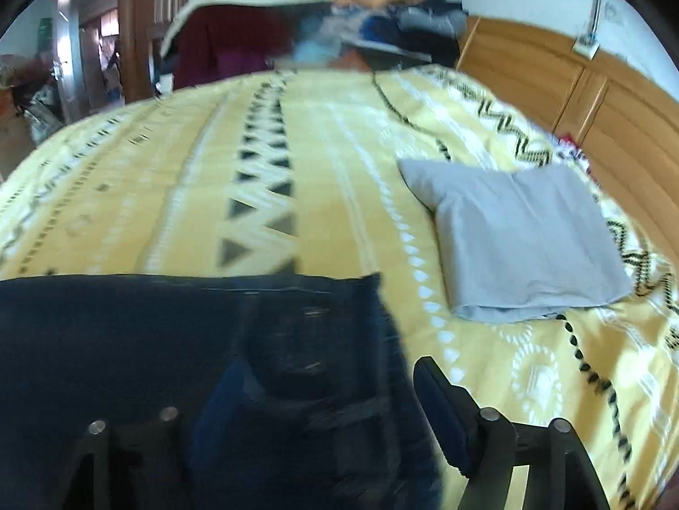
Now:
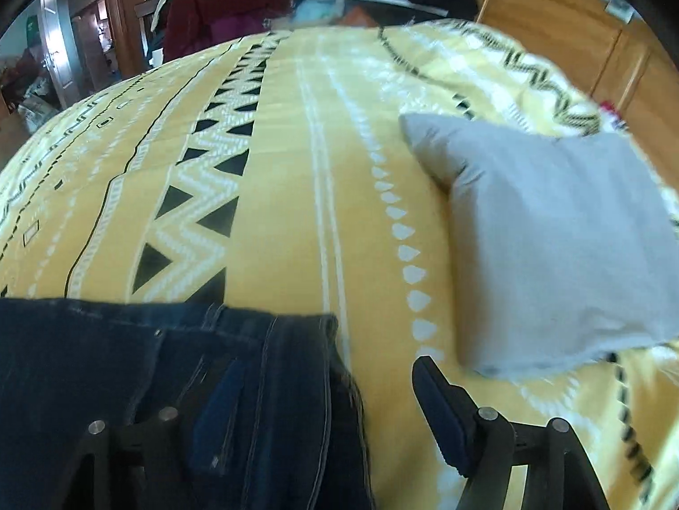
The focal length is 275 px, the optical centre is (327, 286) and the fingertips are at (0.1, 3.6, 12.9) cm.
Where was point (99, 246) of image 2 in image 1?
[172, 238]
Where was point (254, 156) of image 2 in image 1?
[297, 185]
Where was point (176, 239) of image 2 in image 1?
[249, 236]
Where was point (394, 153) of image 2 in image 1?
[396, 187]
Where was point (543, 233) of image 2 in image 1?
[498, 235]
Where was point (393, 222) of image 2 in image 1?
[400, 231]
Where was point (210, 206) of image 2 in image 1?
[273, 216]
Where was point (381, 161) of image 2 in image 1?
[388, 193]
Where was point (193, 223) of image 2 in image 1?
[261, 226]
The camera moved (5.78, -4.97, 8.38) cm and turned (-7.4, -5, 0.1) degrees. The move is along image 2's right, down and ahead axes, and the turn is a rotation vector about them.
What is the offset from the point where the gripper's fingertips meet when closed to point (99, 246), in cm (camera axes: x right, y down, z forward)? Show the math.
Match in image 1: (172, 238)
Lens distortion: too large to triangulate
Depth: about 18.0 cm
Right of the camera: about -20.3 cm
Down from the camera: about -3.5 cm
From the fingertips = (right, down, depth) - fingertips = (-20.3, -3.5, 18.0) - (0.1, 3.6, 12.9) = (-20.4, -7.1, 5.1) cm
If I closed now, would that point be between the fingertips? no
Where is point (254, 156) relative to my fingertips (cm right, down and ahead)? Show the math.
Match in image 1: (297, 185)
Lens distortion: too large to triangulate
Depth: about 22.9 cm
Right of the camera: about -6.9 cm
Down from the camera: about -12.1 cm
From the fingertips = (right, down, depth) - fingertips = (-6.9, -12.1, 22.9) - (0.1, 3.6, 12.9) = (-7.0, -15.7, 10.0) cm
If I closed now, would that point be between the fingertips? no
